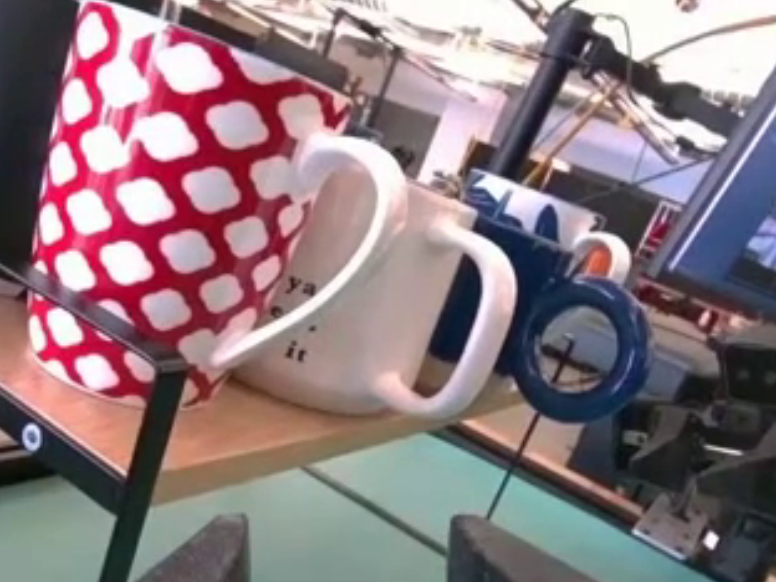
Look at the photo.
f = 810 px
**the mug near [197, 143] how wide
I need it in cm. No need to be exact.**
10 centimetres.

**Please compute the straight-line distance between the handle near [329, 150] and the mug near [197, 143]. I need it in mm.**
37 millimetres.

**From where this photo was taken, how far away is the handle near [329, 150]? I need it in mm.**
219 millimetres.

